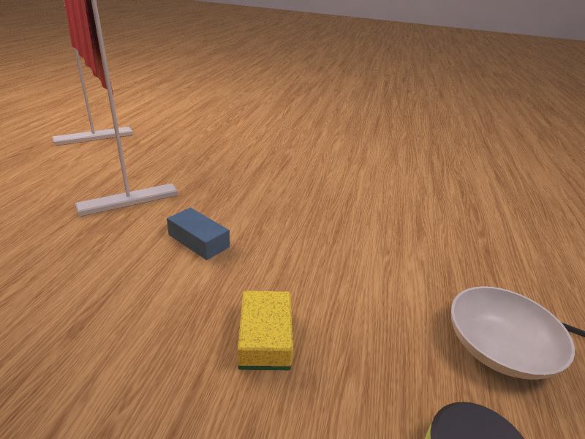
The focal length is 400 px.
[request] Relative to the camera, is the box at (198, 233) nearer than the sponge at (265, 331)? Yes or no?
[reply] no
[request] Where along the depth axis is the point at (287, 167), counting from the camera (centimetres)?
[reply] 84.0 cm
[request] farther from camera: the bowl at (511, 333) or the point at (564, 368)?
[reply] the bowl at (511, 333)
